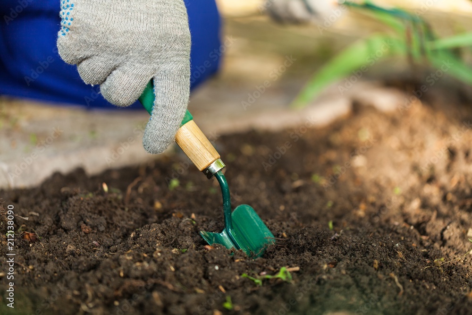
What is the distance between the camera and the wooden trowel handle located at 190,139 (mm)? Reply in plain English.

Close to 408 millimeters.

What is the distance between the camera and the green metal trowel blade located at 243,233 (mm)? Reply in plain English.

Close to 427 millimeters.

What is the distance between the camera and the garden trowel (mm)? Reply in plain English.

Close to 414 millimeters.

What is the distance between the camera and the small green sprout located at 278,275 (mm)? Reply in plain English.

Close to 372 millimeters.

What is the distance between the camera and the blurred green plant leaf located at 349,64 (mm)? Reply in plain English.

Close to 642 millimeters.

